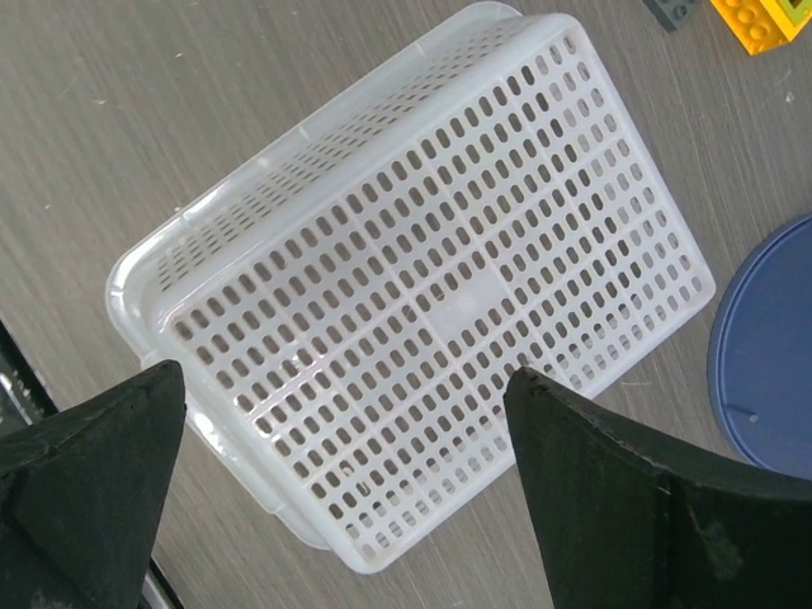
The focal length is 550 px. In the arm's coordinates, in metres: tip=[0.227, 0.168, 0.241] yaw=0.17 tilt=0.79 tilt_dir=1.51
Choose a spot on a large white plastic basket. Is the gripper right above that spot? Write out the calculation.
Large white plastic basket: at (445, 241)
Going straight down, the gripper lands at: (289, 321)
Offset right in the image: about 0.082 m
Offset up in the image: about 0.040 m
Image right, in the arm's axes = (cos(yaw), sin(yaw)) = (cos(0.17), sin(0.17)) = (0.986, 0.169)
Image up, in the arm's axes = (-sin(yaw), cos(yaw)) = (-0.169, 0.986)
Move = offset right * image right + offset up * image up = 0.082 * (0.986, 0.169) + 0.040 * (-0.169, 0.986) = (0.074, 0.053) m
Target = tip + move = (0.227, 0.168) + (0.074, 0.053) = (0.301, 0.221) m
Length of the move = sqrt(0.074^2 + 0.053^2) = 0.091 m
Lined up (within 0.02 m)? 0.091 >= 0.02, so no
